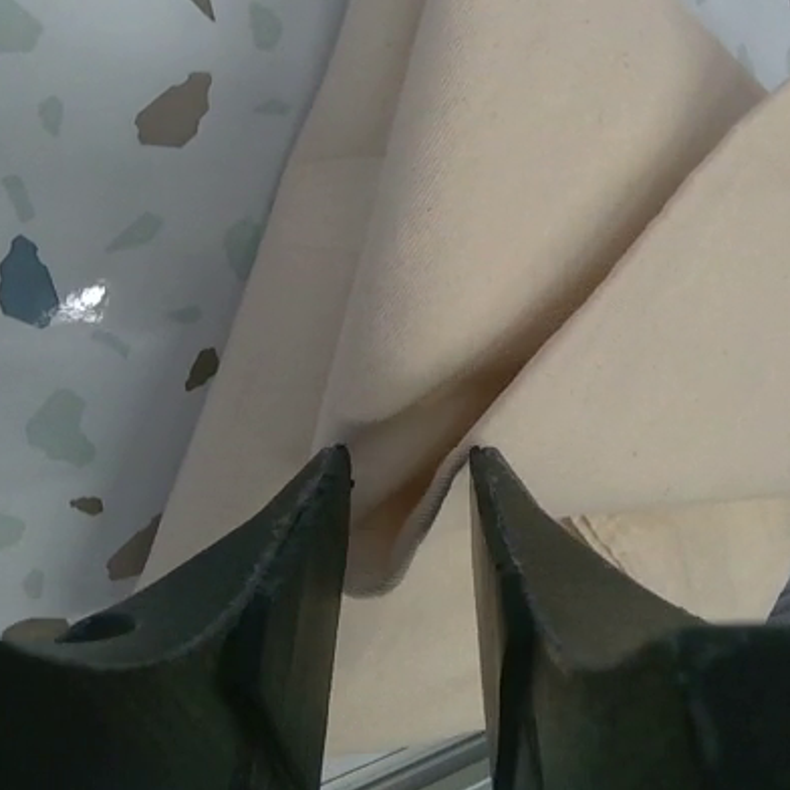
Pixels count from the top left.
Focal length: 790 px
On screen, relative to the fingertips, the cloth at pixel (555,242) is higher.
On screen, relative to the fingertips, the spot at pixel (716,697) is lower.
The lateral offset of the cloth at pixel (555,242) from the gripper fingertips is 3.3 cm to the right.
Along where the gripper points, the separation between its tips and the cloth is 6.1 cm.
